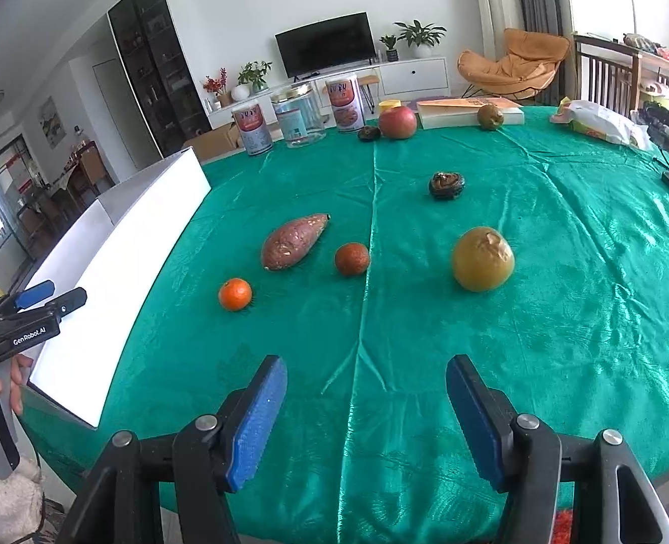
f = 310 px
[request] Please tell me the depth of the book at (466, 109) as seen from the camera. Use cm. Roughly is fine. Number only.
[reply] 49
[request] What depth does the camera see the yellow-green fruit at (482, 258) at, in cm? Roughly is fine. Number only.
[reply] 21
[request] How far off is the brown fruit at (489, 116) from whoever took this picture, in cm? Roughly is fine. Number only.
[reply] 44
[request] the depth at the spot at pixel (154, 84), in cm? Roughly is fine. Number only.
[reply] 251
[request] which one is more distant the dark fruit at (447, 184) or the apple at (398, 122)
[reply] apple
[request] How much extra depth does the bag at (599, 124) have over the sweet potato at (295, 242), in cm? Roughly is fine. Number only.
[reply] 5
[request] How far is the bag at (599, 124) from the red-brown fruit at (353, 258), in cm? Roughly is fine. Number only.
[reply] 53
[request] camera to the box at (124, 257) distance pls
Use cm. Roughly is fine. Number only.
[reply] 34
